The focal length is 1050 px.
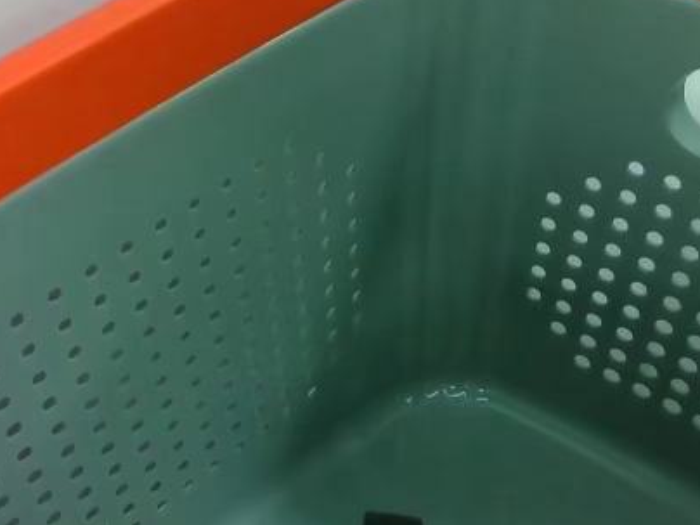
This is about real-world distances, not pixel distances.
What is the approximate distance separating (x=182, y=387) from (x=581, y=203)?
0.404ft

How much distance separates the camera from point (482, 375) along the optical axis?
1.216 ft

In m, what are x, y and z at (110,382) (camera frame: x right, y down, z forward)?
(-0.059, 0.030, 0.258)

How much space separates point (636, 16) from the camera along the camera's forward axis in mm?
258

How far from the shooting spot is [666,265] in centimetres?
29.9

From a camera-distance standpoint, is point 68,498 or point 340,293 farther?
point 340,293

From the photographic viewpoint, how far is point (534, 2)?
26.8 centimetres

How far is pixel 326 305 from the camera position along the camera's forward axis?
0.316 m

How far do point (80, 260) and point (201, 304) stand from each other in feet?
0.153

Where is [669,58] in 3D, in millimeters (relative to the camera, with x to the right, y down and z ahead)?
(76, -49, 260)

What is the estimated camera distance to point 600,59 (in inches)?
10.65

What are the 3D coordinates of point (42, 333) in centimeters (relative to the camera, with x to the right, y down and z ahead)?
(-6.8, 1.6, 23.3)

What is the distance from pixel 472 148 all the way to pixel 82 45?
0.433ft

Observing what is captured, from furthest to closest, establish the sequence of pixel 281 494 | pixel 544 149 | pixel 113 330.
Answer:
pixel 281 494
pixel 544 149
pixel 113 330

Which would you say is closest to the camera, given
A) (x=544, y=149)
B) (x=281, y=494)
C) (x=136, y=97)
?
(x=136, y=97)

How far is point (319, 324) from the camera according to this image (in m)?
0.318

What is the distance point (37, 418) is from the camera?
9.63 inches

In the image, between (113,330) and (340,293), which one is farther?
(340,293)

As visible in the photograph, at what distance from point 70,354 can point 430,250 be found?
0.128 m

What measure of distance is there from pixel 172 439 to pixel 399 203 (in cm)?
9.5

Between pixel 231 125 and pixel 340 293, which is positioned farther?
pixel 340 293

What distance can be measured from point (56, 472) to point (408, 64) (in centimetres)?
13.7

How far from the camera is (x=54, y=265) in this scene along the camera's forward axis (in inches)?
8.86
